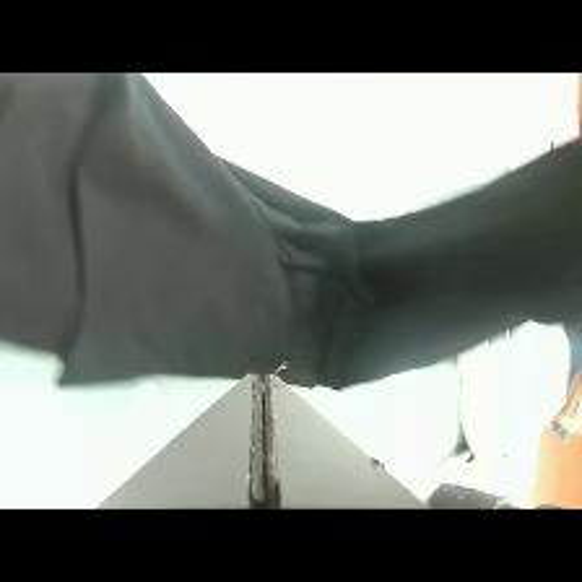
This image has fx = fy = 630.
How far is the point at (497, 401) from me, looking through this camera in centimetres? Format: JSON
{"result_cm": 78.1}
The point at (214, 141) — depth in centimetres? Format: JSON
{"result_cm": 41.8}
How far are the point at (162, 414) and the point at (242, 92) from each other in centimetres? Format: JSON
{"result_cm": 22.6}
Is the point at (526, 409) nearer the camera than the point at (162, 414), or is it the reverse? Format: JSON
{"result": "point at (162, 414)"}
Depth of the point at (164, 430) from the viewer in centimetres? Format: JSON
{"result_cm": 39.2}
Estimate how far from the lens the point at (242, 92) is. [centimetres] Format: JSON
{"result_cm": 43.5}
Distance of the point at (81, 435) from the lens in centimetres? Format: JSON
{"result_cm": 35.0}
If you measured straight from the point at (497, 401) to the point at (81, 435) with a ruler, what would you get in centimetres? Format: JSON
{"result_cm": 58.3}
